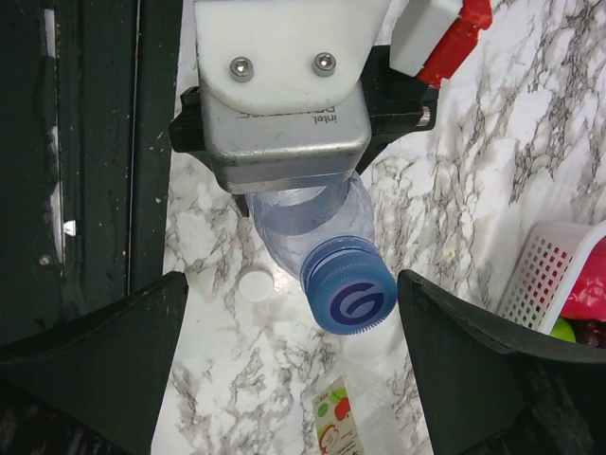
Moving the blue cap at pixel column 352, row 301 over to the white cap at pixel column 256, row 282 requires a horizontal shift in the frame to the left.
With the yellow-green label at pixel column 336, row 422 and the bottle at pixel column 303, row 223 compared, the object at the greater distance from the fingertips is the yellow-green label.
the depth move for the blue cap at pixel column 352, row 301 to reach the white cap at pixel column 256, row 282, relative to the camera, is farther
